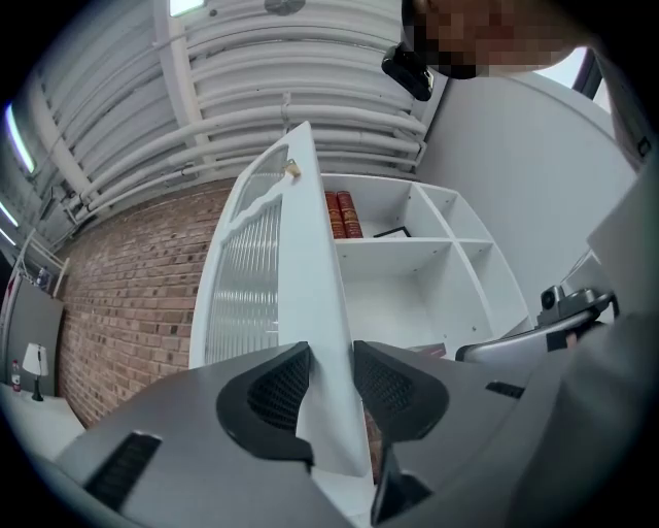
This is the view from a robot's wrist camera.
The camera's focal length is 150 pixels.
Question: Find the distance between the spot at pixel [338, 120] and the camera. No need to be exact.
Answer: 100 centimetres from the camera.

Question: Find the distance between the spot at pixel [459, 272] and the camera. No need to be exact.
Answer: 40 centimetres from the camera.

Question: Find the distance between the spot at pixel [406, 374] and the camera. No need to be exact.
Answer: 6 centimetres from the camera.

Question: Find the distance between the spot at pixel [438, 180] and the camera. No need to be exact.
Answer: 105 centimetres from the camera.

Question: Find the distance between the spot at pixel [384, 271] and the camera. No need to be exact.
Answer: 53 centimetres from the camera.

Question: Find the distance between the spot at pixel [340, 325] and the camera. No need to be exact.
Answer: 11 centimetres from the camera.

